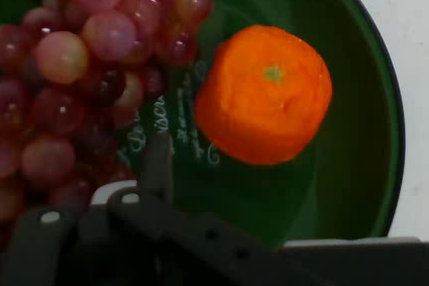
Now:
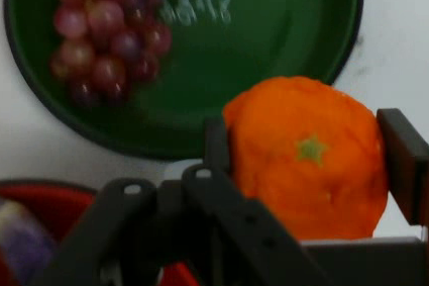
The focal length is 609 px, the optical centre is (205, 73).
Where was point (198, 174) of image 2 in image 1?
on the gripper
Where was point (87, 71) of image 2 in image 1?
[8, 224]
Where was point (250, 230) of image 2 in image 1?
on the gripper
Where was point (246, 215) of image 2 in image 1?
on the gripper
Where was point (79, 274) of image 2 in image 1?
on the gripper
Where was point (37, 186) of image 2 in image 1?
out of view
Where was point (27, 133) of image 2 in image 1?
out of view
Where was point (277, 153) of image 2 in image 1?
out of view
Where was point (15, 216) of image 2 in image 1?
out of view
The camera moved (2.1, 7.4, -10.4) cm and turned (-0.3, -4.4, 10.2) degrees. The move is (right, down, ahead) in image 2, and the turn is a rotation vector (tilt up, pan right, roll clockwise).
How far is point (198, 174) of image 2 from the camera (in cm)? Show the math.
Match in image 1: it moves with the camera, so can't triangulate
Estimated depth ≈ 14.3 cm
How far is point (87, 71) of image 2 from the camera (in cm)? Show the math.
Match in image 1: (8, 224)
Lens distortion: small
With the camera's turn undone = (8, 224) rotated by (0.3, 4.4, -10.2) degrees = (87, 245)
Disparity in y = 245 - 71 = 174 px
Pixels from centre = 245 - 73 = 172 px
Depth = (focal length × move down - pixels from centre × move ahead) / disparity = (609 × 7.4 - 172 × (-10.4)) / 174 = (4506.6 - (-1788.8)) / 174 = 6295.4 / 174 = 36.2 cm
